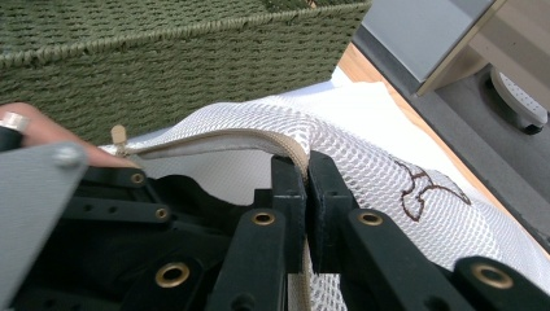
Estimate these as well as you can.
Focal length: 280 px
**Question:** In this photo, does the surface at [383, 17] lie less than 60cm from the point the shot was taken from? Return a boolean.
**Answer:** false

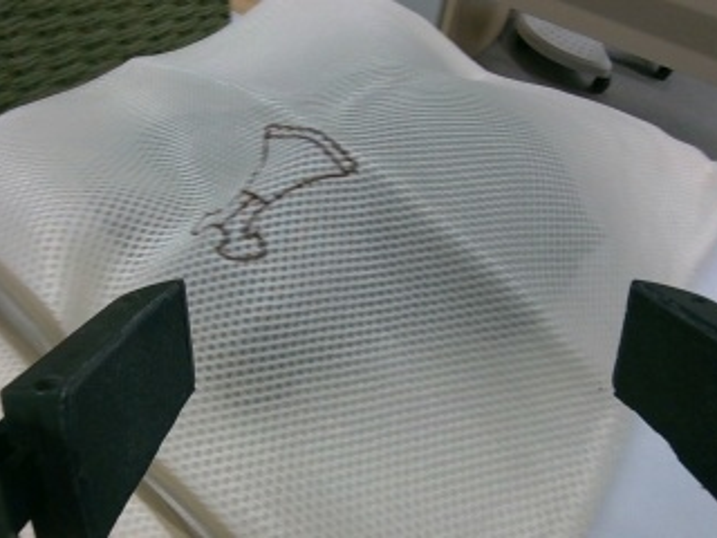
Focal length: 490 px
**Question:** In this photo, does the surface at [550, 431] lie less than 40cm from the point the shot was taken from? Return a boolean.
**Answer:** true

